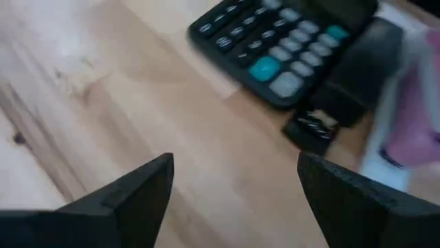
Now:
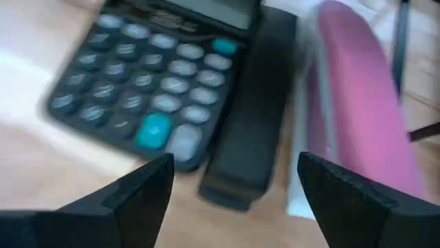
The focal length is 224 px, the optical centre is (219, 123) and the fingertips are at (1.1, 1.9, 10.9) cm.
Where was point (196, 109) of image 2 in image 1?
[303, 65]
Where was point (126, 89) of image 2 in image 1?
[252, 34]
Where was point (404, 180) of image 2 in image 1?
out of view
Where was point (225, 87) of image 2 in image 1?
[329, 58]
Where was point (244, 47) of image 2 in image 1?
[350, 38]
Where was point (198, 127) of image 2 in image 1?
[300, 78]
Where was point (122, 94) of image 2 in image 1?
[248, 36]
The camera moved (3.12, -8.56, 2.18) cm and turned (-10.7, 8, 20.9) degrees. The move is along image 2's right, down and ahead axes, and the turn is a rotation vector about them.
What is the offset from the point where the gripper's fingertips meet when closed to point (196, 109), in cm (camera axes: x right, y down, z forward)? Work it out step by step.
Same point in image 1: (303, 65)
Lens distortion: small
Without the rotation = (303, 65) rotated by (10.7, -8, -20.9) degrees = (240, -1)
Parallax in y = -1 - 109 = -110 px
Pixels from centre = -1 - 123 = -124 px
Depth = (focal length · move down - pixels from centre · move ahead) / parallax = (224 · (-8.56) - (-124) · 2.18) / (-110) = (-1917.44 - (-270.32)) / (-110) = -1647.12 / (-110) = 15.0 cm
Right of the camera = (x - centre x) · depth / focal length = (196 - 219) · 15.0 / 224 = -1.5 cm
Down from the camera = (y - centre y) · depth / focal length = (109 - 123) · 15.0 / 224 = -0.9 cm
From the fingertips = (right, down, depth) - fingertips = (-1.5, -0.9, 15.0) - (1.1, 1.9, 10.9) = (-2.6, -2.8, 4.1) cm
If I closed now, would that point be between the fingertips? no
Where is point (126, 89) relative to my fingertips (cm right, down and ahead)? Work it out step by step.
Same point in image 1: (252, 34)
Lens distortion: small
Without the rotation = (252, 34) rotated by (10.7, -8, -20.9) degrees = (177, -19)
Parallax in y = -19 - 89 = -108 px
Pixels from centre = -19 - 123 = -142 px
Depth = (focal length · move down - pixels from centre · move ahead) / parallax = (224 · (-8.56) - (-142) · 2.18) / (-108) = (-1917.44 - (-309.56)) / (-108) = -1607.88 / (-108) = 14.9 cm
Right of the camera = (x - centre x) · depth / focal length = (126 - 219) · 14.9 / 224 = -6.2 cm
Down from the camera = (y - centre y) · depth / focal length = (89 - 123) · 14.9 / 224 = -2.3 cm
From the fingertips = (right, down, depth) - fingertips = (-6.2, -2.3, 14.9) - (1.1, 1.9, 10.9) = (-7.3, -4.2, 4.0) cm
If I closed now, would that point be between the fingertips? no
